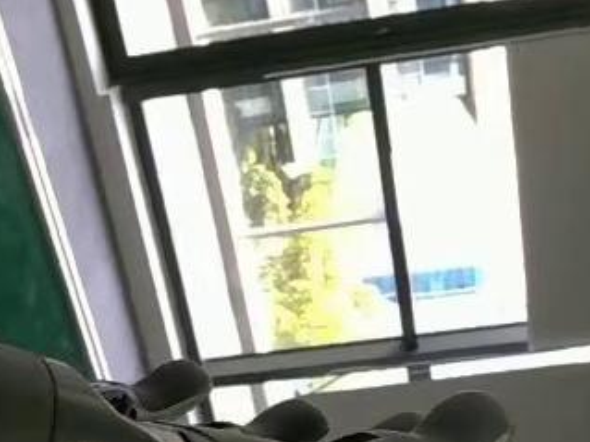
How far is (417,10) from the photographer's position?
2.00 meters

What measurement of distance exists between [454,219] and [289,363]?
0.63m

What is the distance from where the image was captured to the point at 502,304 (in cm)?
225.4

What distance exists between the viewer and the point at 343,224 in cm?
222.4

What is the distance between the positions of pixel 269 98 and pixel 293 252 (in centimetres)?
44.4

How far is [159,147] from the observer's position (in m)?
2.18

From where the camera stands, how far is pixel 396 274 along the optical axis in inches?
88.46

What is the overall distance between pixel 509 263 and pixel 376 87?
61.7cm

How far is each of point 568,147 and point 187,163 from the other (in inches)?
39.31

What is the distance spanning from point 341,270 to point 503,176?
521 mm

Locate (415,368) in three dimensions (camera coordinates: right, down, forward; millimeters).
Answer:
(343, 421, 2275)

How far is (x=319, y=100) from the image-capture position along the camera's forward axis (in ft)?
6.92

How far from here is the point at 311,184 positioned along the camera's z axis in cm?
219.4

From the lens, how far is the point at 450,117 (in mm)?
2094

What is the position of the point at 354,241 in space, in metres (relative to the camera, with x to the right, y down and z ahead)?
(0.166, 0.057, 2.239)

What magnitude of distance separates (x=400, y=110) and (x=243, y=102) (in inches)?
16.40

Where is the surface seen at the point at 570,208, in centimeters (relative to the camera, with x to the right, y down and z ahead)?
(70.1, -3.3, 202.2)

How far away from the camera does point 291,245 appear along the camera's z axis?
2257 mm
